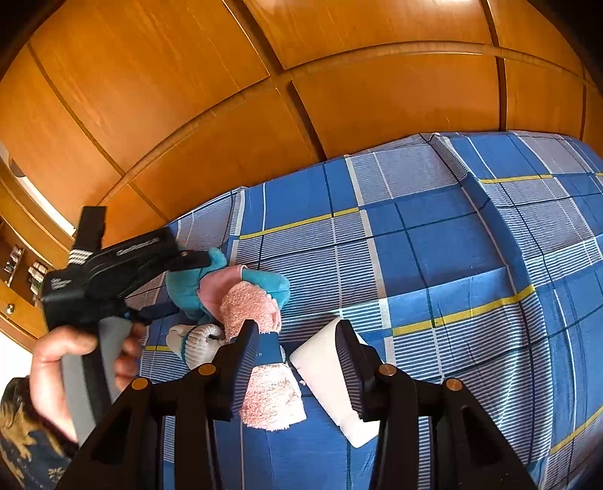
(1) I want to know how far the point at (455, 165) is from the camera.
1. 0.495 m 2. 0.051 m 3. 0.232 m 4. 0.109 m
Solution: 3.
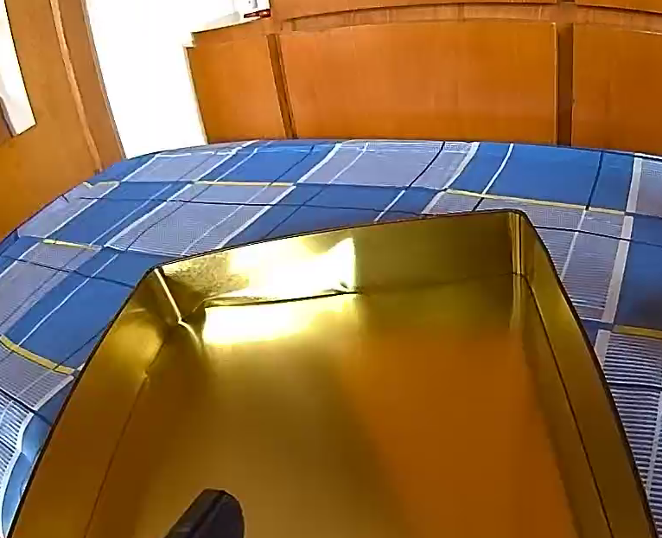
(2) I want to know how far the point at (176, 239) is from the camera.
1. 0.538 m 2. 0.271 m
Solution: 1.
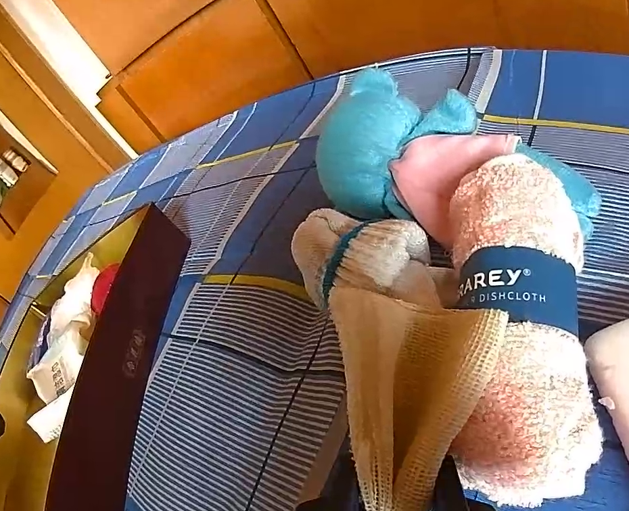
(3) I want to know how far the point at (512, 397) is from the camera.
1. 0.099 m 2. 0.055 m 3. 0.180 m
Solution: 1.
